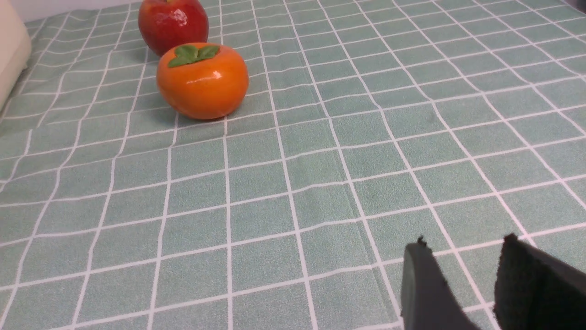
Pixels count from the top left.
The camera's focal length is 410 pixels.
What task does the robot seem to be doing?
It may be getting ready to pick up one of the fruits, though it's not clear from this photo alone.

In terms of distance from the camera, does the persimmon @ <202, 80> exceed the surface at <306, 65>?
No

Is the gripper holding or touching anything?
The gripper doesn't appear to be holding or touching any object.

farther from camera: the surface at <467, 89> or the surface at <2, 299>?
The surface at <467, 89>

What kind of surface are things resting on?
They are on a pale grey-green surface, like a cloth, with a grid of white lines.

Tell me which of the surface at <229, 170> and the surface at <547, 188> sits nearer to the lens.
The surface at <547, 188>

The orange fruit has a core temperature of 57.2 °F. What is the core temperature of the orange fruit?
The orange fruit's core temperature is 57.2 °F.

